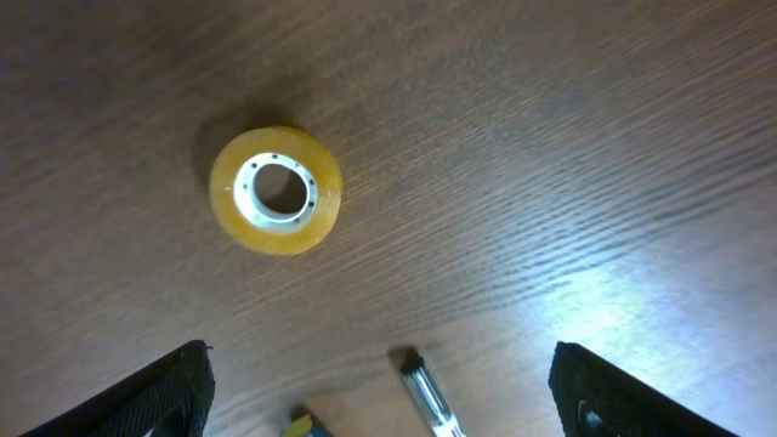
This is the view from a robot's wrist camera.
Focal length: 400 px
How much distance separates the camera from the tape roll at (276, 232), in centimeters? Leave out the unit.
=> 17.4
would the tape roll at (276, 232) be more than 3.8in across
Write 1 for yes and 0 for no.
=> 0
